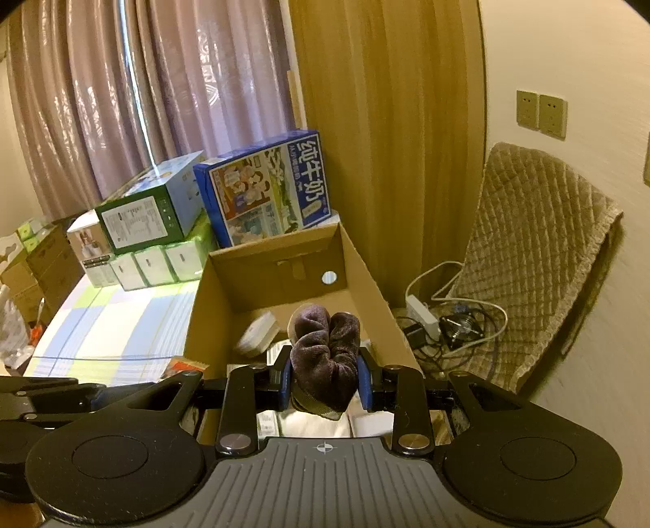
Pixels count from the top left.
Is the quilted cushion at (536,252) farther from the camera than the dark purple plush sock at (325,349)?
yes
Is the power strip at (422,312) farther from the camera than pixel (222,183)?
yes
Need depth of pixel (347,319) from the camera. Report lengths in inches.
6 in
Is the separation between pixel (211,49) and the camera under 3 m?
yes
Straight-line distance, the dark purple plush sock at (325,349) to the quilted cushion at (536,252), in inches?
24 in
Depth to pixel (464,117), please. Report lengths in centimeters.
68 cm
